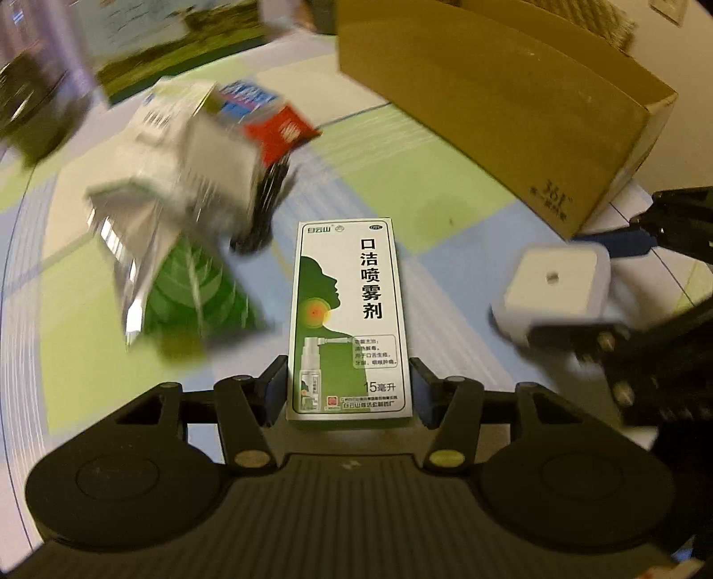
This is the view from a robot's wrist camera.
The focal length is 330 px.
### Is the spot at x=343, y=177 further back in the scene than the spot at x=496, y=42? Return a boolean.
true

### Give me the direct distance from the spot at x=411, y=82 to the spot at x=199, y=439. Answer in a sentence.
Taking depth into account, the spot at x=411, y=82 and the spot at x=199, y=439 are 32.4 centimetres apart.

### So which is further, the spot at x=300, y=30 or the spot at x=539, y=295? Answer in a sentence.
Between the spot at x=300, y=30 and the spot at x=539, y=295, the greater distance from the camera belongs to the spot at x=300, y=30.

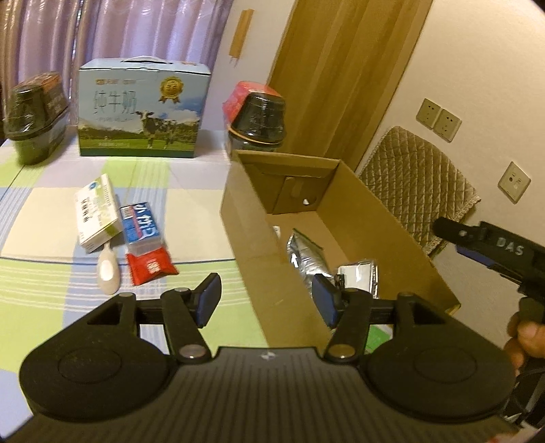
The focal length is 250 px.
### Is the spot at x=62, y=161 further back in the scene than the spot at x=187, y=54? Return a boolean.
false

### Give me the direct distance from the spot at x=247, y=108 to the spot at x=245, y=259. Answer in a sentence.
Taking depth into account, the spot at x=247, y=108 and the spot at x=245, y=259 are 31.5 centimetres apart.

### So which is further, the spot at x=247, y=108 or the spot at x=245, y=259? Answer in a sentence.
Between the spot at x=247, y=108 and the spot at x=245, y=259, the greater distance from the camera belongs to the spot at x=247, y=108.

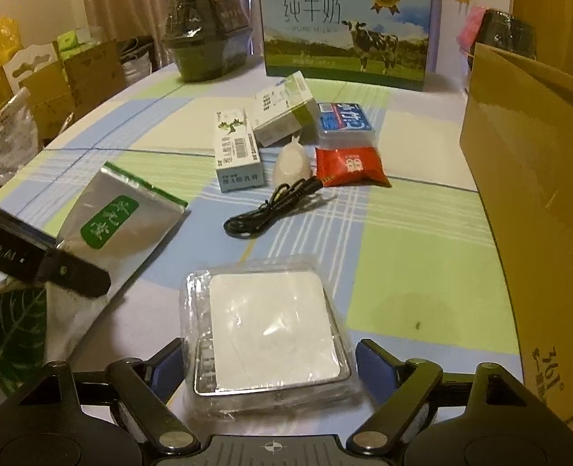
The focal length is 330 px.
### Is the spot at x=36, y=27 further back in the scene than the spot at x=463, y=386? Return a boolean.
true

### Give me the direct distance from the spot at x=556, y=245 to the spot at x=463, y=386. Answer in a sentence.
Taking depth into account, the spot at x=556, y=245 and the spot at x=463, y=386 are 11.5 centimetres apart.

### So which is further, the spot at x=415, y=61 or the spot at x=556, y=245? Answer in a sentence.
Between the spot at x=415, y=61 and the spot at x=556, y=245, the greater distance from the camera belongs to the spot at x=415, y=61.

